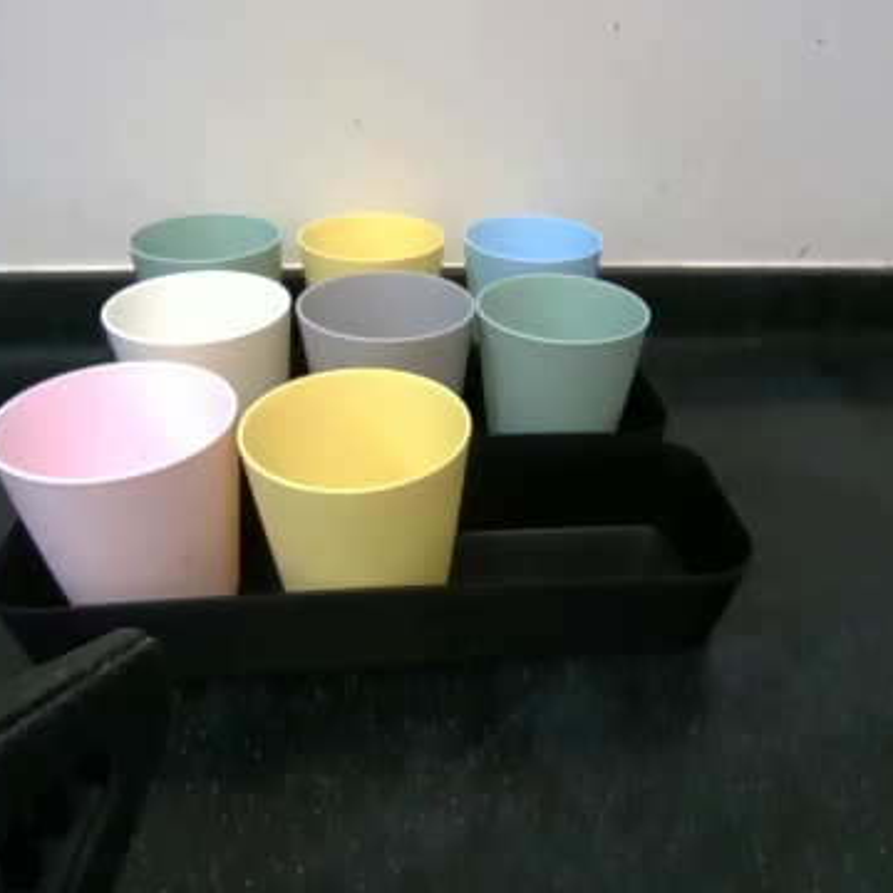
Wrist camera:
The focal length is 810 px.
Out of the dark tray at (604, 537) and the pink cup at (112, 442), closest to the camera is the pink cup.
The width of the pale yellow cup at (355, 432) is 65 millimetres.
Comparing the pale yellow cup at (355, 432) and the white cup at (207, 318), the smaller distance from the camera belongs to the pale yellow cup.
